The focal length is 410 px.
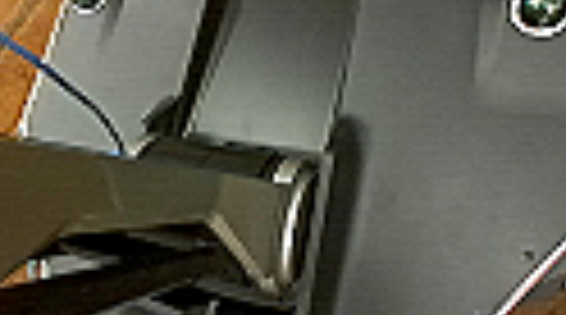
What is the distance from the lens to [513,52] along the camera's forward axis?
389 mm

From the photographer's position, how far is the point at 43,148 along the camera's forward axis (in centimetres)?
15.1

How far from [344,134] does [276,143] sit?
0.085m

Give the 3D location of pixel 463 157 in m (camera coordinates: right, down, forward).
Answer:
(0.169, 0.000, 0.385)

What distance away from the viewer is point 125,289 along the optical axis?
0.213 metres

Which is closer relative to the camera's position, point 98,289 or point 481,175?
point 98,289

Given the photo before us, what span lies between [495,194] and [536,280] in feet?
0.258

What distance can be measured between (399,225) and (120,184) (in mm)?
277

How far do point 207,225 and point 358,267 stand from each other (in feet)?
0.595

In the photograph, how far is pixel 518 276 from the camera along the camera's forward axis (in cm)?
35.6

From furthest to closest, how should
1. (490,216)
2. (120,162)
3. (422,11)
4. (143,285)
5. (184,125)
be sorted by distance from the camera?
(184,125)
(422,11)
(490,216)
(143,285)
(120,162)

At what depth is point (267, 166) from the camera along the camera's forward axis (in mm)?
347

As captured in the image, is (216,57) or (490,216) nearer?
(490,216)

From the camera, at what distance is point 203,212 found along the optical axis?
249 mm

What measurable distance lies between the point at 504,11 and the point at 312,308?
341mm

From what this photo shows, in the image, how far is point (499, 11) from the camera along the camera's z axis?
15.71 inches

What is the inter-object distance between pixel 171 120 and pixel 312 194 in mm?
211

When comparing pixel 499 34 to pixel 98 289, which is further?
pixel 499 34

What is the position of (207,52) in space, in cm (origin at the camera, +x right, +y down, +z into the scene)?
(-9.4, -13.2, 51.3)

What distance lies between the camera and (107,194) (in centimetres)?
17.5

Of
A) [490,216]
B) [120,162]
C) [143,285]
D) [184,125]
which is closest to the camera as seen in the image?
[120,162]

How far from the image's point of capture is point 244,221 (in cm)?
29.2

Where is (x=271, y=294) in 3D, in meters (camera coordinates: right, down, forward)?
(-0.010, 0.126, 0.382)
